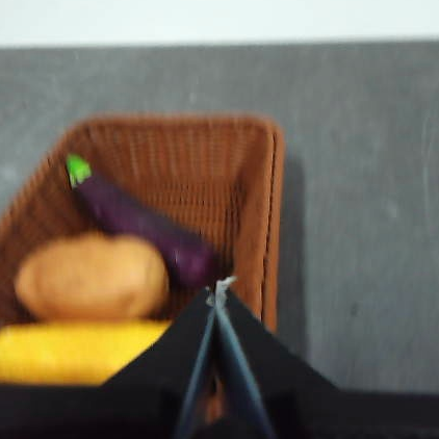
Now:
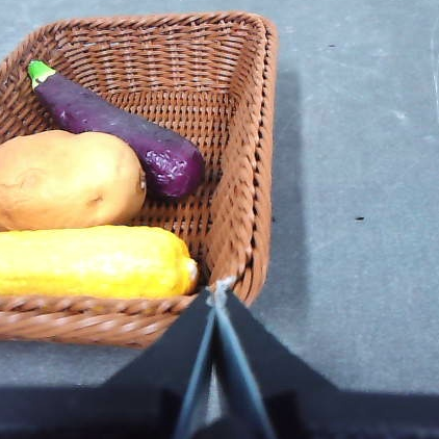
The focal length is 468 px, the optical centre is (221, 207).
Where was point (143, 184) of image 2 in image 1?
[166, 281]
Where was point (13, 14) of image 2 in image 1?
[44, 88]
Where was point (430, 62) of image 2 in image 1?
[420, 155]
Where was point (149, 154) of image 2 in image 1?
[172, 252]
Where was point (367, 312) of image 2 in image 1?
hidden
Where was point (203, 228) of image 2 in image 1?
hidden
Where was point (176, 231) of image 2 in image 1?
hidden
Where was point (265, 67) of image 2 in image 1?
[273, 172]
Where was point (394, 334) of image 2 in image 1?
hidden
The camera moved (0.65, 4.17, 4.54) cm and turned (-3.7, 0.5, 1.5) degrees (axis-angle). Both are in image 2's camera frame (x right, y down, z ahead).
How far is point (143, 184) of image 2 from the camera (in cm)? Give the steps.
Match in image 1: (166, 281)
Lens distortion: small
With the camera's turn undone = (166, 281) rotated by (3.7, -0.5, -1.5) degrees = (164, 252)
Disparity in y = 252 − 184 = 68 px
Pixels from centre = 252 − 207 = 45 px
Depth = (focal length × move down − pixels from centre × move ahead) ÷ disparity = (468 × 4.17 − 45 × 4.54) ÷ 68 = (1951.56 − 204.3) ÷ 68 = 1747.26 ÷ 68 = 25.7 cm
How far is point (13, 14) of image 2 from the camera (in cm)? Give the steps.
Match in image 1: (44, 88)
Lens distortion: small
With the camera's turn undone = (44, 88) rotated by (3.7, -0.5, -1.5) degrees = (32, 60)
Disparity in y = 60 − 14 = 46 px
Pixels from centre = 60 − 207 = -147 px
Depth = (focal length × move down − pixels from centre × move ahead) ÷ disparity = (468 × 4.17 − (-147) × 4.54) ÷ 46 = (1951.56 − (-667.38)) ÷ 46 = 2618.94 ÷ 46 = 56.9 cm
